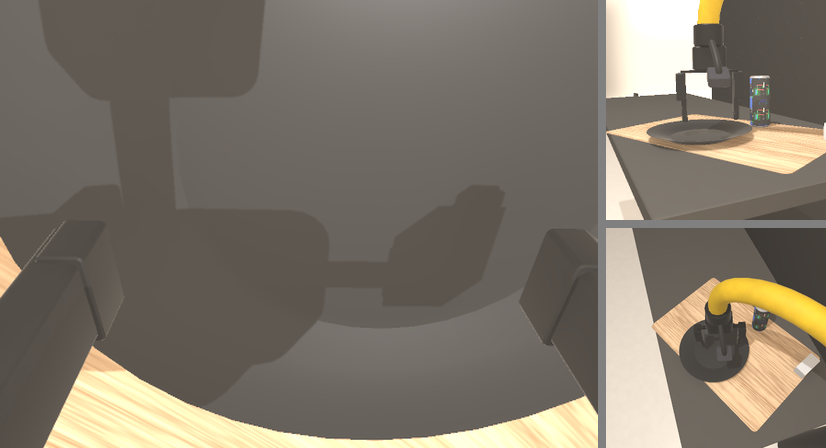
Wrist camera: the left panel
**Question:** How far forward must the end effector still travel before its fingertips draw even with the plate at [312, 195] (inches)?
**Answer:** Approximately 1.3 inches

